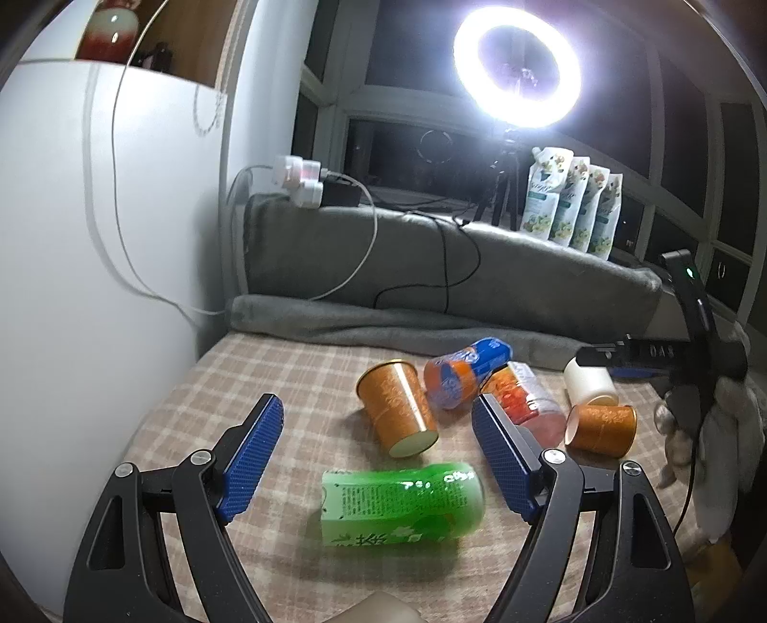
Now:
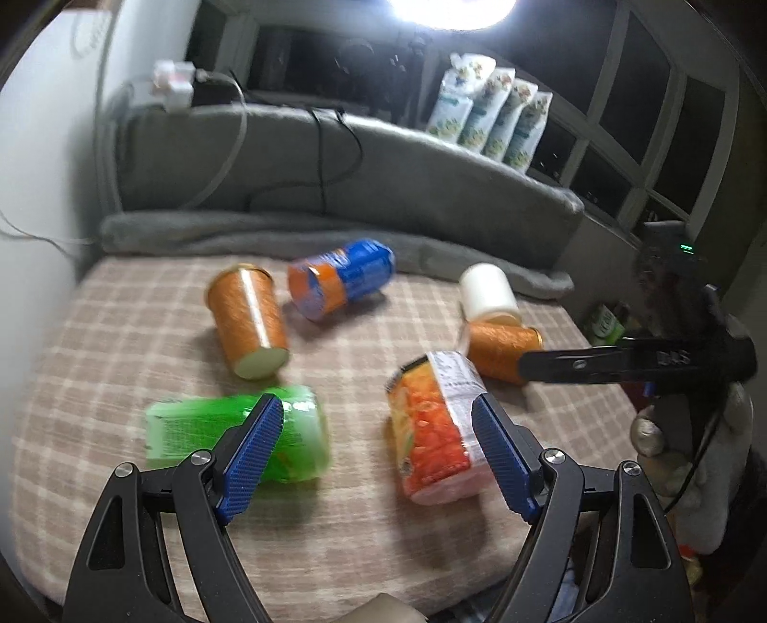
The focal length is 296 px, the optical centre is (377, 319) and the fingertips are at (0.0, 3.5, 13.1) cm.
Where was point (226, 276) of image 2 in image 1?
[378, 368]
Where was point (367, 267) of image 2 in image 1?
[493, 362]
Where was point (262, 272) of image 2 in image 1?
[411, 366]
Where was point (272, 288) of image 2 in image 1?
[418, 380]
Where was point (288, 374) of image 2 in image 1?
[429, 454]
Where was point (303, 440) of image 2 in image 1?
[467, 503]
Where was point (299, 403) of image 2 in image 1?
[462, 474]
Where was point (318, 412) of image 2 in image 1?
[478, 481]
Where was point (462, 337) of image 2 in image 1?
[570, 419]
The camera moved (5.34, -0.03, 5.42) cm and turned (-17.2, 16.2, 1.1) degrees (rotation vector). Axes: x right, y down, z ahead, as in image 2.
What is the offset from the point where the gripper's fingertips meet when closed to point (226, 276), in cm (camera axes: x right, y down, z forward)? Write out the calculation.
In image 1: (378, 368)
Lens distortion: too large to triangulate
Depth by eye ≈ 23.6 cm
Right of the camera ≈ -13.4 cm
Down from the camera ≈ -3.8 cm
Offset = (right, down, depth) - fingertips = (-13.4, -3.8, 23.6) - (0.0, 3.5, 13.1) = (-13.4, -7.3, 10.5) cm
If I closed now, would that point be between the fingertips? no
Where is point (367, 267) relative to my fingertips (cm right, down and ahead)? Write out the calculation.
In image 1: (493, 362)
Lens distortion: too large to triangulate
Depth by eye ≈ 32.7 cm
Right of the camera = (x - centre x) · depth / focal length = (367 - 377) · 32.7 / 296 = -1.1 cm
Down from the camera = (y - centre y) · depth / focal length = (267 - 319) · 32.7 / 296 = -5.7 cm
Offset = (right, down, depth) - fingertips = (-1.1, -5.7, 32.7) - (0.0, 3.5, 13.1) = (-1.1, -9.2, 19.6) cm
If I closed now, would that point be between the fingertips? no
